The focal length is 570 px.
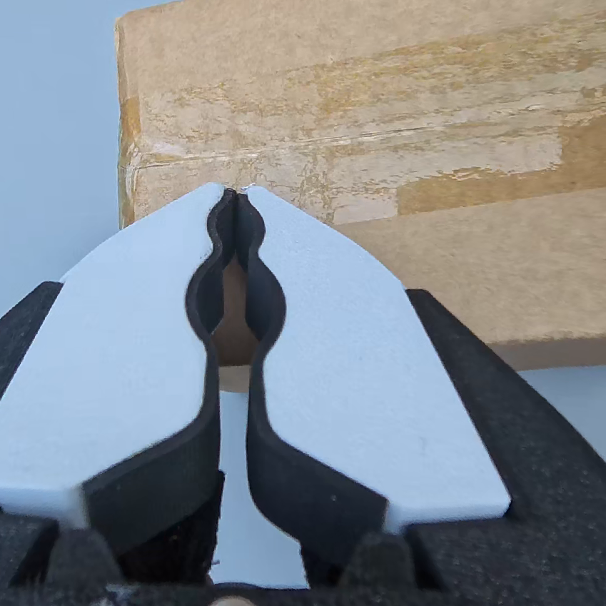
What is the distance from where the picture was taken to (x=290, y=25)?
0.149 metres

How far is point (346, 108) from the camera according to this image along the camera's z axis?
14.3 centimetres

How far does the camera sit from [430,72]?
14.3 centimetres

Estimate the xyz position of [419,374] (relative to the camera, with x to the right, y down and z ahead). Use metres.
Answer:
(0.015, 0.009, 0.083)

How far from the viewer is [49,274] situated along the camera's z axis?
0.286 meters

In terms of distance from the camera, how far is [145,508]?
0.068m

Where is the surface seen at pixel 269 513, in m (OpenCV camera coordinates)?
(-0.005, 0.027, 0.078)

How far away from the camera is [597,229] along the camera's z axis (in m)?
0.134

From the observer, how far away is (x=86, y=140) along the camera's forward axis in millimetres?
294

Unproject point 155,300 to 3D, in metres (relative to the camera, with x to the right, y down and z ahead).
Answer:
(-0.024, -0.001, 0.089)

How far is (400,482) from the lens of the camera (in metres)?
0.070

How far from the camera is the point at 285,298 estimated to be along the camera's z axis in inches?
3.65
